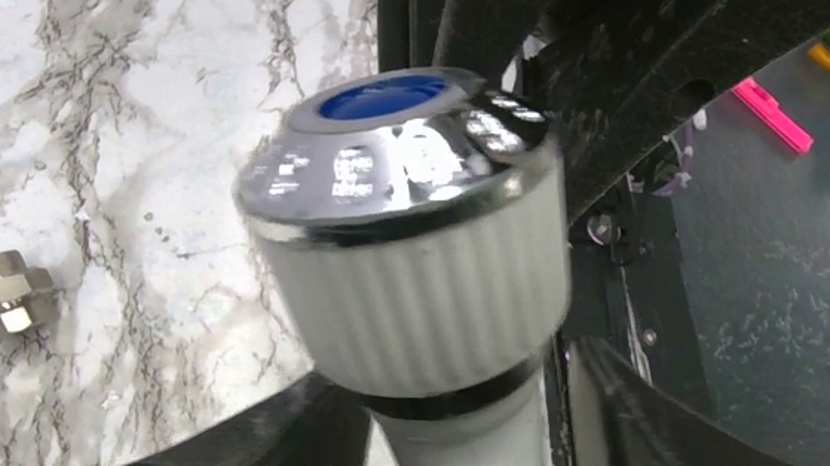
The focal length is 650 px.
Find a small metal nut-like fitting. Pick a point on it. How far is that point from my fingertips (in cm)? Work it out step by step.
Where the fingertips would meet: pixel (476, 353), depth: about 14.9 cm
Small metal nut-like fitting: pixel (5, 297), depth: about 33.7 cm
Ahead = object depth - fingertip depth = 33.7 - 14.9 = 18.8 cm
Right of the fingertips: about -25.9 cm
Down from the fingertips: about -0.5 cm
Total distance = sqrt(ahead^2 + right^2 + down^2) = sqrt(18.8^2 + (-25.9)^2 + (-0.5)^2) = 32.0 cm
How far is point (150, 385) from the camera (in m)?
0.378
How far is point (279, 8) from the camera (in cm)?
52.5
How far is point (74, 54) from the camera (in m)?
0.445
